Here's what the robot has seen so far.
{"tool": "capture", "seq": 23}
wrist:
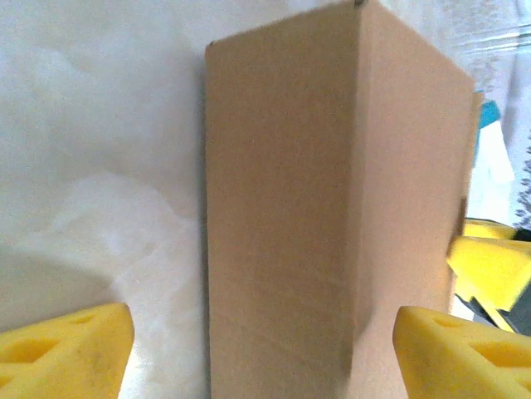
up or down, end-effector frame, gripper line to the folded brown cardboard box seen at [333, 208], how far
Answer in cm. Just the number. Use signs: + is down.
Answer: -4
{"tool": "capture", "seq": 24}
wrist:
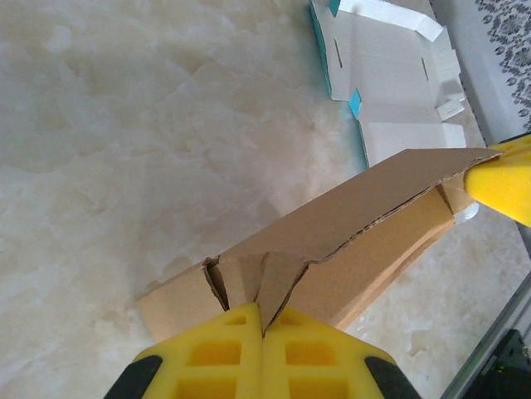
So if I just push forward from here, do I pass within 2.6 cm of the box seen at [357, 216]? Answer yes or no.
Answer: no
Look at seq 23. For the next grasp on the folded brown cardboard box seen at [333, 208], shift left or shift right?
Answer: right
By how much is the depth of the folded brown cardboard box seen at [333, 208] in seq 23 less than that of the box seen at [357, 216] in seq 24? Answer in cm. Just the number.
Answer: 3
